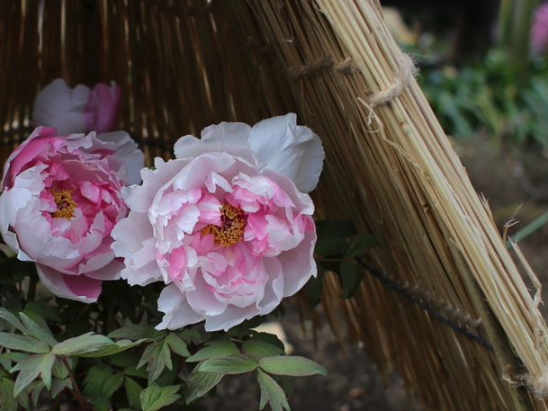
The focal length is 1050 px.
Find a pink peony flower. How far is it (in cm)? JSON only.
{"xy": [226, 223], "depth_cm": 72.1}
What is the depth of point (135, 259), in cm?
72.7
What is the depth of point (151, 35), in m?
1.030
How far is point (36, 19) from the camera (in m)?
1.028
